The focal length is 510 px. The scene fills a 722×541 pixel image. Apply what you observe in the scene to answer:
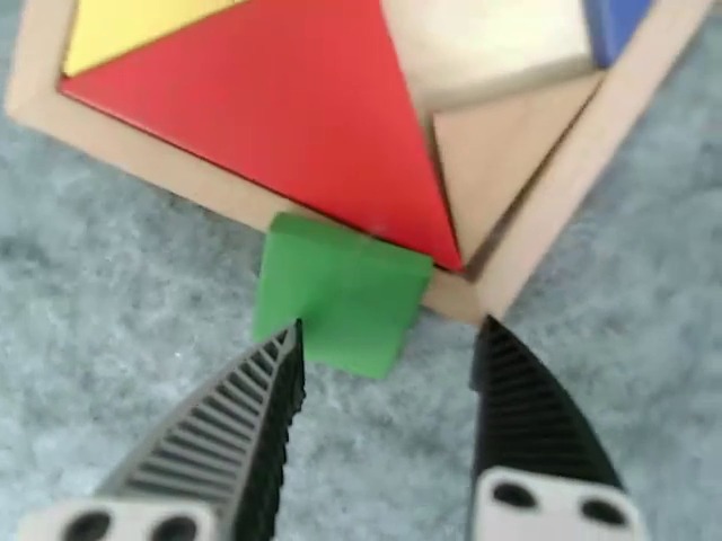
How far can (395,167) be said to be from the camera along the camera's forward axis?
106 mm

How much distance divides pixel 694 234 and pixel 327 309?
0.078 metres

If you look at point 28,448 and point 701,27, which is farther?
point 28,448

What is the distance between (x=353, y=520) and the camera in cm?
14.4

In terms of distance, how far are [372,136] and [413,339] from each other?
4.8 centimetres

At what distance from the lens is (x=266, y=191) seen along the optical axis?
0.111 meters

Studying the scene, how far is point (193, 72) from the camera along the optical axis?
101 millimetres

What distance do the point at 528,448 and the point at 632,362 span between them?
0.052m

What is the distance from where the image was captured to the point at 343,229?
110 mm

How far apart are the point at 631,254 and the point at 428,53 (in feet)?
0.192

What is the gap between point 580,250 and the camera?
0.107 metres

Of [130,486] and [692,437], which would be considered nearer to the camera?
[130,486]

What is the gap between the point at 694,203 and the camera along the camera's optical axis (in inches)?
4.06

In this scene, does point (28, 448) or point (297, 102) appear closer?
point (297, 102)

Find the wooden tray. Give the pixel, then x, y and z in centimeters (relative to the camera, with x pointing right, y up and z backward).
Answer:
(587, 169), at (4.7, 2.0, -10.3)

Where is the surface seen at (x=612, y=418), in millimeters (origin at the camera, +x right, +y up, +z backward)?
(64, -37, -127)

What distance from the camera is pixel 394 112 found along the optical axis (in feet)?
0.332

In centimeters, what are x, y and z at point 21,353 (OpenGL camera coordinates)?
(-8.4, -2.1, -13.0)
